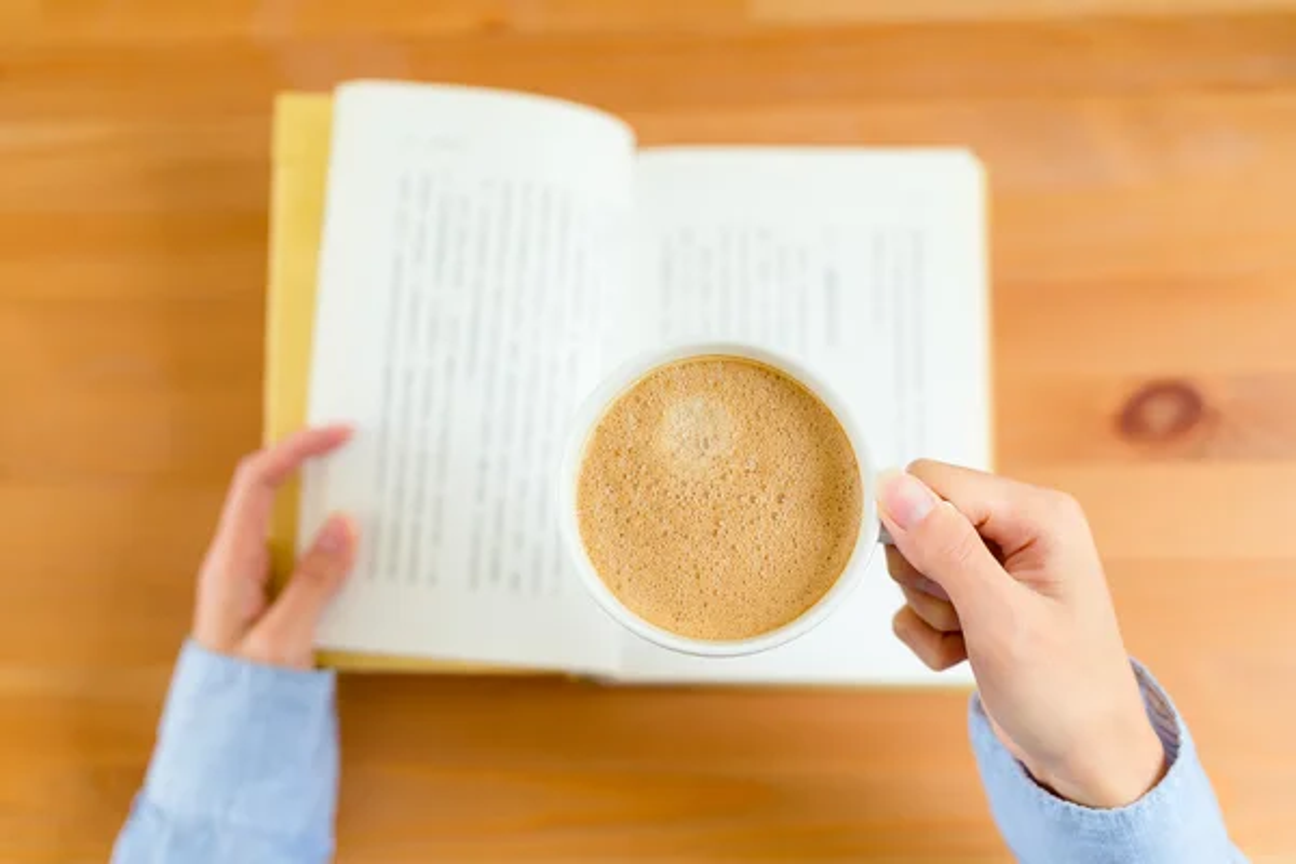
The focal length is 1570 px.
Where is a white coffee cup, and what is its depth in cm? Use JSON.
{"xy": [599, 584], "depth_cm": 43.6}
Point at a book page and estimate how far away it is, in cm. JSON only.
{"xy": [463, 366], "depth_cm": 56.4}
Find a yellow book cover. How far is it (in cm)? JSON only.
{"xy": [558, 307], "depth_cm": 56.4}
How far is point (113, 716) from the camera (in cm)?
56.9
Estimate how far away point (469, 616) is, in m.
0.556
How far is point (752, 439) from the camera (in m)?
0.449
